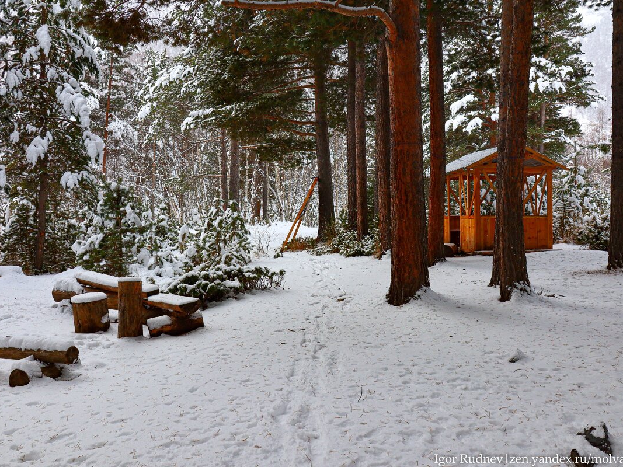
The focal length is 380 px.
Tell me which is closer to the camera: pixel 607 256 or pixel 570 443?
pixel 570 443

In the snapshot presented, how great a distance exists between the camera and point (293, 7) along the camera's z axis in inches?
193

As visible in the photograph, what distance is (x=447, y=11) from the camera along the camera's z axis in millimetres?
8416

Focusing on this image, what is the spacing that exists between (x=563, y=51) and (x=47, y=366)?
19.4 metres

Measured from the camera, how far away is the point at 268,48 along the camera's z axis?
889 centimetres

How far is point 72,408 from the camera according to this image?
2740 millimetres

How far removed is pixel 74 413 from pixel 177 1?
5.12m

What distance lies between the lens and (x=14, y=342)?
3353mm

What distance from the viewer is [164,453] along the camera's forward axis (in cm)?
220

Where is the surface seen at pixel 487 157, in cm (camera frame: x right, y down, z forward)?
(488, -210, 1066)

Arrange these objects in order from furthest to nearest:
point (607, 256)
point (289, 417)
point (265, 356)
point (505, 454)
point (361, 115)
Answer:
point (361, 115)
point (607, 256)
point (265, 356)
point (289, 417)
point (505, 454)

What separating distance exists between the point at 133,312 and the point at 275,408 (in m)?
2.62

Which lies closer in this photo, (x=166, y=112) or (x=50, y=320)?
(x=50, y=320)

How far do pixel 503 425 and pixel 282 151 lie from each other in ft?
42.9

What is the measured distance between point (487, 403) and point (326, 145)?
1235cm

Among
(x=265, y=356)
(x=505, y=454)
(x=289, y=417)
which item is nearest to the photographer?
(x=505, y=454)

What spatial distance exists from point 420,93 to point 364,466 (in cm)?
502

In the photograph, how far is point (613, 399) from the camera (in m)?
2.64

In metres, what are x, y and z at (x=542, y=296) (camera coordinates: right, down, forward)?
(3.29, 0.90, 5.47)

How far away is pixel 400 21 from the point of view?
536 centimetres

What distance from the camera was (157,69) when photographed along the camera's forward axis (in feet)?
57.5

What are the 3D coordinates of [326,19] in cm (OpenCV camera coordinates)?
(25, -357, 636)

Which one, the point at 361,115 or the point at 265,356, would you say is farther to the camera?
the point at 361,115
